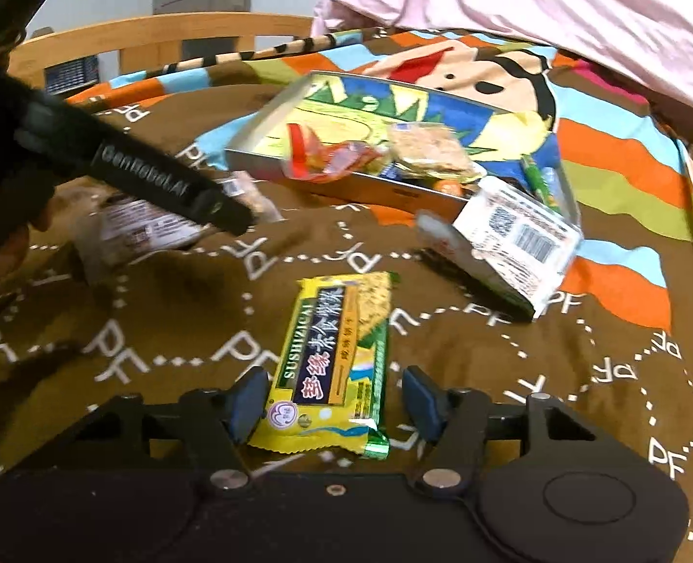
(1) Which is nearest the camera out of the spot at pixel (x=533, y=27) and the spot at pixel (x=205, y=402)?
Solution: spot at pixel (x=205, y=402)
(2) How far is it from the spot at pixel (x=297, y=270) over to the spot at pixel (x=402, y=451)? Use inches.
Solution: 5.1
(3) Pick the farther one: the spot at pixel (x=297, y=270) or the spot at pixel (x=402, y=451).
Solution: spot at pixel (x=297, y=270)
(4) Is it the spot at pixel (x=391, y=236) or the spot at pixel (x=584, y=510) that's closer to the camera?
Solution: spot at pixel (x=584, y=510)
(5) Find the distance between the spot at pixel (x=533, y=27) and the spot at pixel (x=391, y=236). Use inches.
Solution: 24.3
